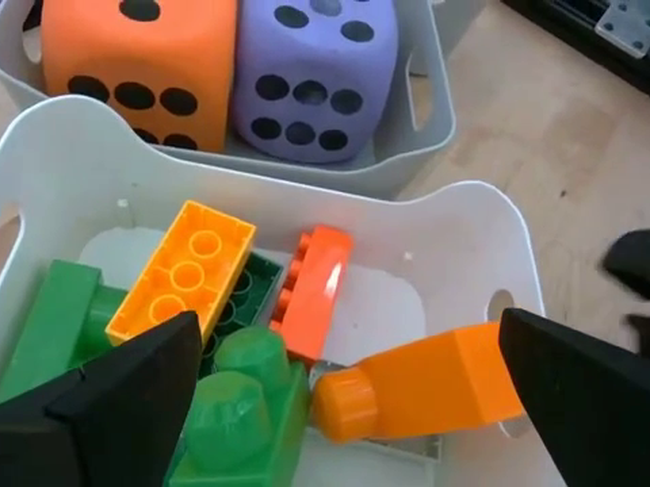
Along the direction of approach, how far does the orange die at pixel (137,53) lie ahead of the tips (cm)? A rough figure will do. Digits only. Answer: 10
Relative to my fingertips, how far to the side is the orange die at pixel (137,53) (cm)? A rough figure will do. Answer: left 8
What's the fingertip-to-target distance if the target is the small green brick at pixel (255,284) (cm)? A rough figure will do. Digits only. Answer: 10
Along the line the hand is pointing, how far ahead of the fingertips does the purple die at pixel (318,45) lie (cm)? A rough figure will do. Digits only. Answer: 13
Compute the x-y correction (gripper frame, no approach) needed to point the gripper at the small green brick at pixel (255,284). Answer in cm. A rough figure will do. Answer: left 3 / down 3
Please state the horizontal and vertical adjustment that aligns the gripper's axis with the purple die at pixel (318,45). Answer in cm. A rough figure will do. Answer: left 1 / up 7
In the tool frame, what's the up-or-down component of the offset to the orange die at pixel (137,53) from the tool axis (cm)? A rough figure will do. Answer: up 7
